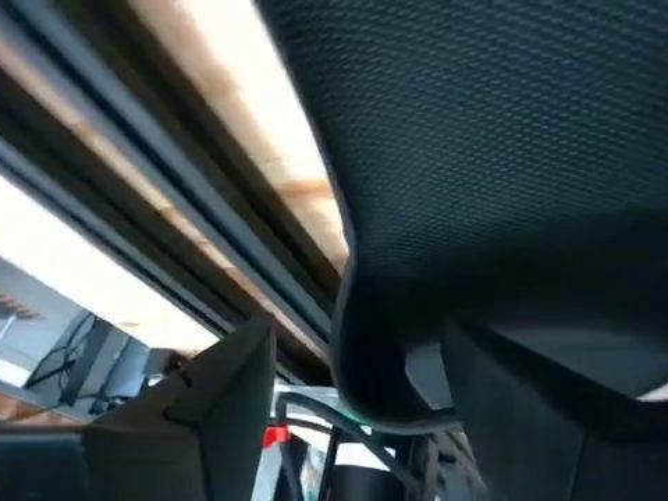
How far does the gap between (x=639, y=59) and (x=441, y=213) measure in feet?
0.15

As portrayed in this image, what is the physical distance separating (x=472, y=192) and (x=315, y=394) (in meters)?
0.20

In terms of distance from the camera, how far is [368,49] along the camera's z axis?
0.09m

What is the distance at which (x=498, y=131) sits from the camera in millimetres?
91

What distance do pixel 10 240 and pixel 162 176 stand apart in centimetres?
15.0

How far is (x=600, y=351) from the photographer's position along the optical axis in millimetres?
121

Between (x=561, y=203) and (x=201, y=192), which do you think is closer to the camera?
(x=561, y=203)

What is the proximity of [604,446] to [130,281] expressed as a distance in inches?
9.44

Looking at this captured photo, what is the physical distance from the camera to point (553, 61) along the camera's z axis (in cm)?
8.1

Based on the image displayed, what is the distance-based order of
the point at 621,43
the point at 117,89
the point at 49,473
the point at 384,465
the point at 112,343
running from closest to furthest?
the point at 49,473 → the point at 621,43 → the point at 117,89 → the point at 384,465 → the point at 112,343

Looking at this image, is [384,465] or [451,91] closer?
[451,91]

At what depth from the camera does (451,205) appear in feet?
0.34

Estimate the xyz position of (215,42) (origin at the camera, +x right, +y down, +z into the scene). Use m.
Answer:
(-0.031, -0.054, 0.115)

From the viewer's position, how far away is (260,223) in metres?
0.16

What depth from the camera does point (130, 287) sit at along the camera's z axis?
0.829ft

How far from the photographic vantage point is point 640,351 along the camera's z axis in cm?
11.9

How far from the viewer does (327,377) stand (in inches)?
11.88

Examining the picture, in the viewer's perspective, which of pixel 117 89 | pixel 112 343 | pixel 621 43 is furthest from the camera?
pixel 112 343

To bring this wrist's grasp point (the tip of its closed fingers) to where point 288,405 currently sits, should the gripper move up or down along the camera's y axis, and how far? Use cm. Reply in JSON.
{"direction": "down", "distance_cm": 7.9}

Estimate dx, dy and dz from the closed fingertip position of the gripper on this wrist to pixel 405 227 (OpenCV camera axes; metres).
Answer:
(0.011, -0.026, 0.001)

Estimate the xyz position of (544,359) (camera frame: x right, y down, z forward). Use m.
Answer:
(0.037, 0.019, 0.080)

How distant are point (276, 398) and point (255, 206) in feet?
0.55

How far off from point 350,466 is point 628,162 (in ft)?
0.83

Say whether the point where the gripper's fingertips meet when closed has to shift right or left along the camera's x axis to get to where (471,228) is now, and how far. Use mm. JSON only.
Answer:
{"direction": "right", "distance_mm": 26}

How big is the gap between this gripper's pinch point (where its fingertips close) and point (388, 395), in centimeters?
3.2

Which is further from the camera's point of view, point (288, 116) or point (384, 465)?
point (384, 465)

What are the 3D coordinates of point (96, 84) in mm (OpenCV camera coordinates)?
(-60, -42, 112)
